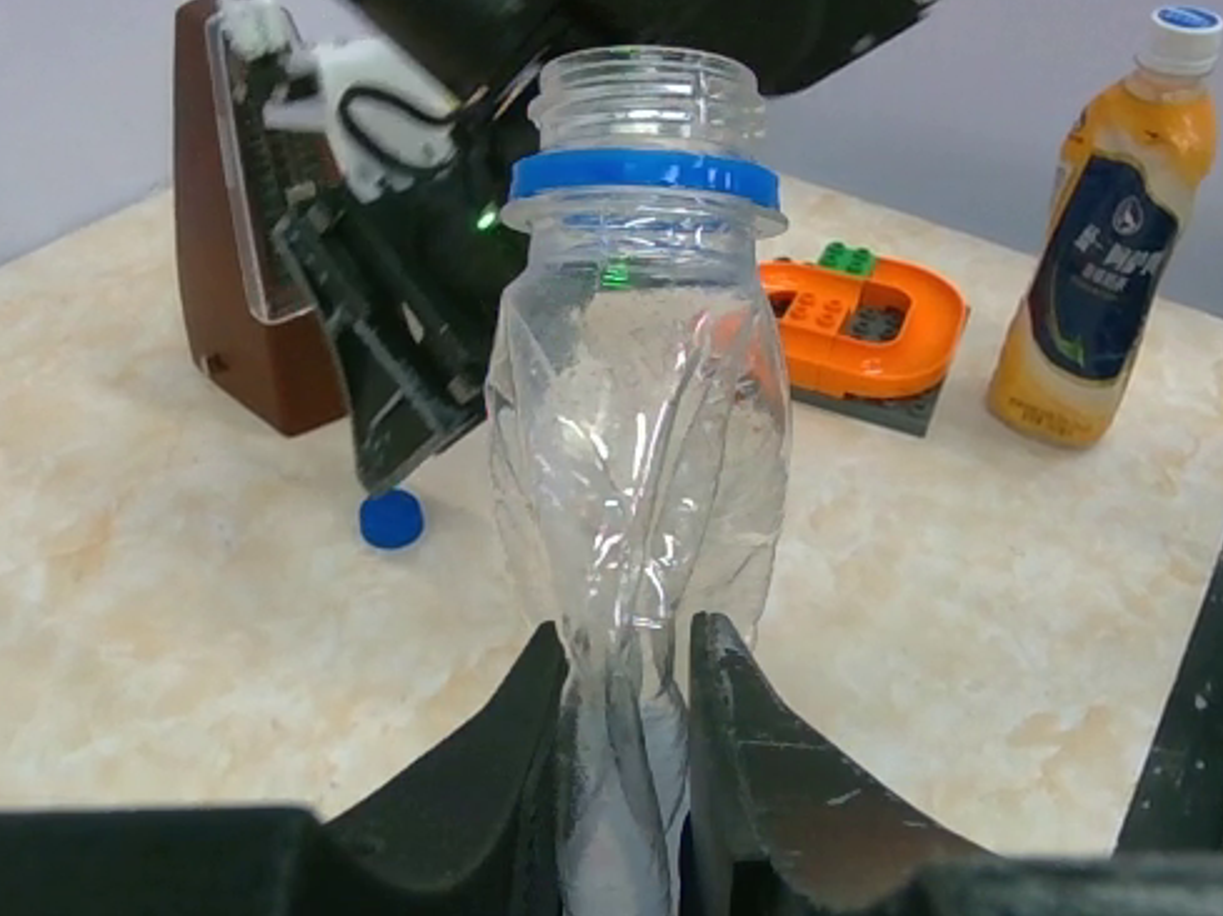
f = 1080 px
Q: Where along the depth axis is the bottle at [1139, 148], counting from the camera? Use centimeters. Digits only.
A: 47.9
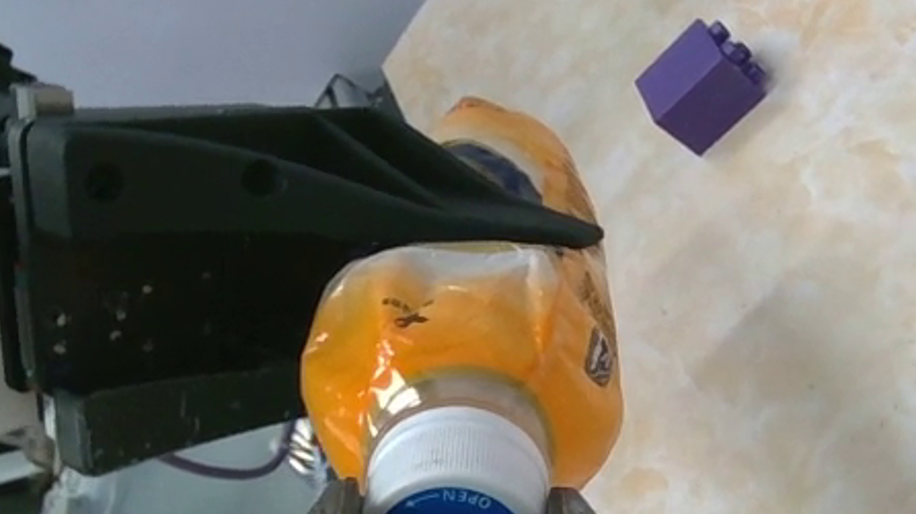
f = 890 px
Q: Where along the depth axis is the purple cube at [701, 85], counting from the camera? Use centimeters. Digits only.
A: 36.5
